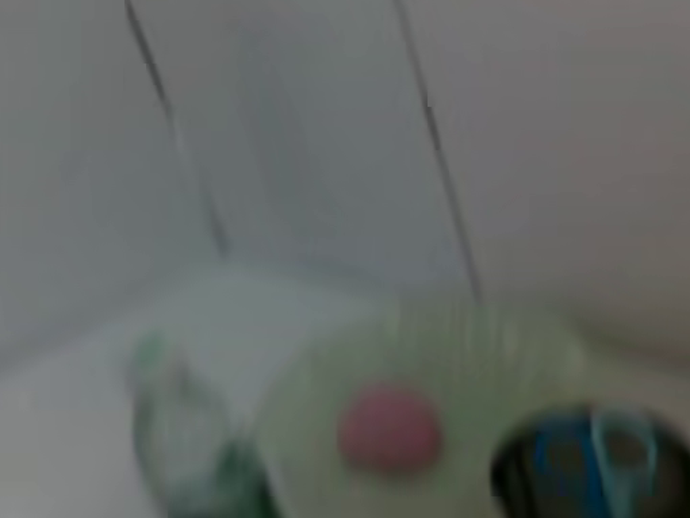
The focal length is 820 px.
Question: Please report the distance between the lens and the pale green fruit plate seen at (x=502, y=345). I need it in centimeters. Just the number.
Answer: 57.4

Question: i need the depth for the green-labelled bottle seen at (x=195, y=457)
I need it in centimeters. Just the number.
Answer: 39.8

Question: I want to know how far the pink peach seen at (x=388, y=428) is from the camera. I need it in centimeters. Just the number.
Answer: 50.3

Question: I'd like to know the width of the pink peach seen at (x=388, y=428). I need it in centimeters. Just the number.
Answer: 6.4

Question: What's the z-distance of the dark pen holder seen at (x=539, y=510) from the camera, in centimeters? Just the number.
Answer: 33.2

